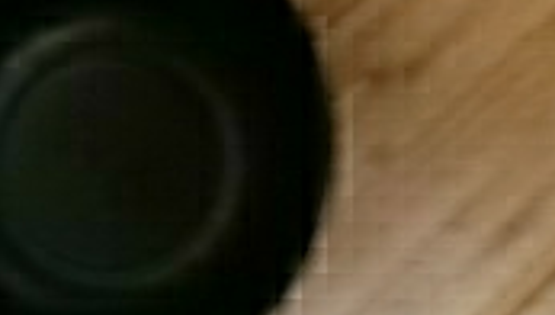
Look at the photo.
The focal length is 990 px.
The point at <373, 72> from the point at <91, 245>, distance? Use inches. Leave out the unit.
4.9

From where this photo was taken, how far away is the point at <255, 136>? Use inches. Leave out the unit.
14.5

How far do you reckon the point at <255, 136> is from the point at <389, 258>? Use inches. Leave out the unit.
2.6

Estimate the distance from the camera to the point at <389, 258>. Use inches. Leave out the unit.
14.4

Range to the point at <444, 149>? Use inches. Leave out the unit.
14.6

Depth of the point at <373, 72> from the viewer? Use inches. Leave out the unit.
14.8

